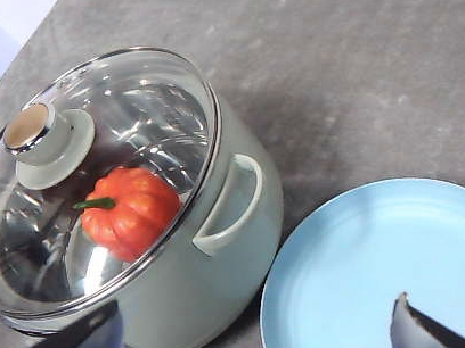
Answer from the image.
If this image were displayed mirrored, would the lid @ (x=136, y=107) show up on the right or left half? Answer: Right.
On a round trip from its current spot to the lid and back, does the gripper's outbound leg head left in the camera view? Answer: Yes.
